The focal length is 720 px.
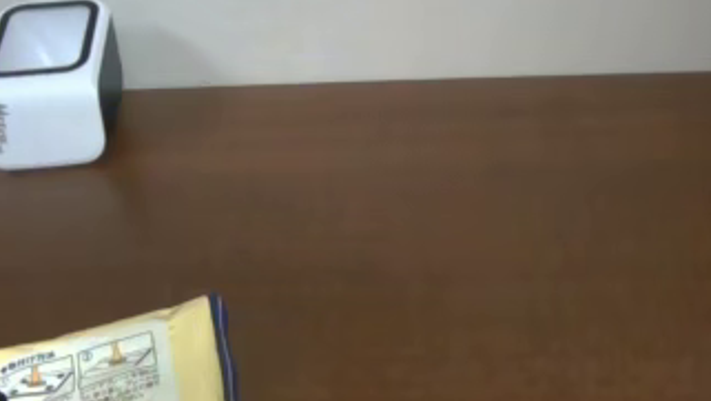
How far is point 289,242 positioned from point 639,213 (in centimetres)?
21.5

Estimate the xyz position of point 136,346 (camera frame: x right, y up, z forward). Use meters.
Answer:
(-0.089, -0.059, 0.297)

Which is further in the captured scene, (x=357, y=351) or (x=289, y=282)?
(x=289, y=282)

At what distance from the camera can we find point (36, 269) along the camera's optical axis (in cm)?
42.1

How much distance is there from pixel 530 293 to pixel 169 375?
19.3 centimetres

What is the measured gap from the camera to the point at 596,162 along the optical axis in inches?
19.48

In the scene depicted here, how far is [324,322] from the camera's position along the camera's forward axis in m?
0.371

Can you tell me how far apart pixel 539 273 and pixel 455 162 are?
0.132m

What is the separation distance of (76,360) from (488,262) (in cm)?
22.0

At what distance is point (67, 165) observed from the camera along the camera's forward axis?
52.1 centimetres

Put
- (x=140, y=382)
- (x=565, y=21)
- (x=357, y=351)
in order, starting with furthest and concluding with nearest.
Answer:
(x=565, y=21) → (x=357, y=351) → (x=140, y=382)

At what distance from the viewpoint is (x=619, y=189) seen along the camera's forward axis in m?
0.463

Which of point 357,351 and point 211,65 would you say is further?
point 211,65

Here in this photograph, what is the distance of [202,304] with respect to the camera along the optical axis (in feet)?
1.006

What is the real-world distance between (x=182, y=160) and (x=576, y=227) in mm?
278

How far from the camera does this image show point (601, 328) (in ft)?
1.172

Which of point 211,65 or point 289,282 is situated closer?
point 289,282

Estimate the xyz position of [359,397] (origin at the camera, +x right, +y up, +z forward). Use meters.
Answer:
(0.002, -0.088, 0.327)

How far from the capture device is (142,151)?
539 millimetres

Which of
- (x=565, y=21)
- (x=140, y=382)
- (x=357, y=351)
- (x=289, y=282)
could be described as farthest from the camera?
(x=565, y=21)

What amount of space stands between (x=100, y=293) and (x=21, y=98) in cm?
17.9

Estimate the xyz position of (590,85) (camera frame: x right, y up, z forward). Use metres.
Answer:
(0.200, 0.098, 0.605)

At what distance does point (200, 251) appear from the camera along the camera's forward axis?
0.428 m
